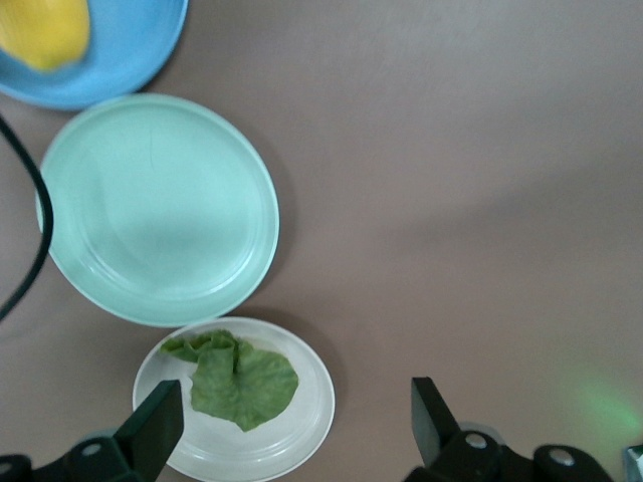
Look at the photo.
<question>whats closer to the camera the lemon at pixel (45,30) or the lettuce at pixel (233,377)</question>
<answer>the lemon</answer>
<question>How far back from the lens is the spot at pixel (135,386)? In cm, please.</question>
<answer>36.7 centimeters</answer>
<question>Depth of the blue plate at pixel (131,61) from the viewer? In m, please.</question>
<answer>0.300 meters</answer>
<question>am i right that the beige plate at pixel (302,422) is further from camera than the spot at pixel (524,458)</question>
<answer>yes</answer>
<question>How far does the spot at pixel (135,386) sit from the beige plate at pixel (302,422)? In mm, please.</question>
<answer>171 millimeters</answer>
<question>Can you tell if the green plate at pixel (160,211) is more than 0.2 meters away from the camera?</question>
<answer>yes</answer>
